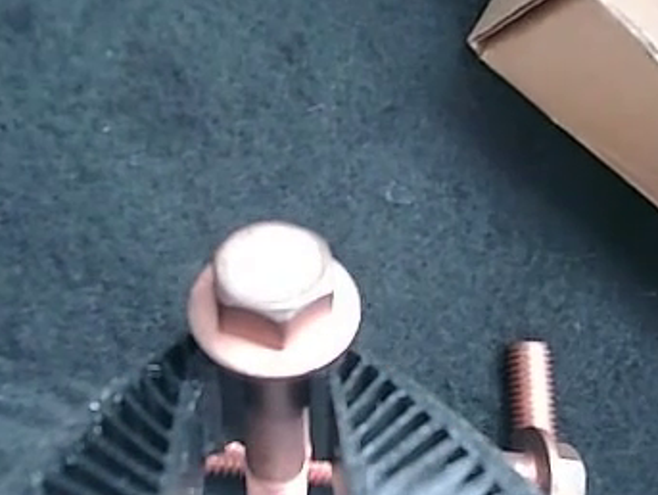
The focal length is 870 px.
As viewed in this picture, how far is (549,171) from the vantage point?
0.194 metres

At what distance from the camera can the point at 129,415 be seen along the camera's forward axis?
0.102 m

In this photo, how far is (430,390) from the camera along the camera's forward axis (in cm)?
17.5

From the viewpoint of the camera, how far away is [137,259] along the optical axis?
154 millimetres

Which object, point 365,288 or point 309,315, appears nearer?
point 309,315

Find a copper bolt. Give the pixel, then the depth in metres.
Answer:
(275, 307), 0.101 metres

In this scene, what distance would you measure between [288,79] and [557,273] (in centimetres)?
7.3

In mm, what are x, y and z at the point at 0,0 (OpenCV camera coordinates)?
(-56, -42, 151)

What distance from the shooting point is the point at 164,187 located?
0.519 feet

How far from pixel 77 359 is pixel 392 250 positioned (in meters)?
0.064

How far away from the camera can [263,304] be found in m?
0.101

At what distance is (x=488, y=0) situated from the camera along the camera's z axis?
19.4 cm

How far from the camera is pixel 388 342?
17.2 cm

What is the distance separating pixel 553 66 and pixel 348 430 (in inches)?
4.16

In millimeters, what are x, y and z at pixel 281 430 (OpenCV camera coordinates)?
(-6, 25, 119)

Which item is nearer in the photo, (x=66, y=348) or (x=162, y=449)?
(x=162, y=449)

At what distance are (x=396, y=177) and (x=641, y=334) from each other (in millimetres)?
70
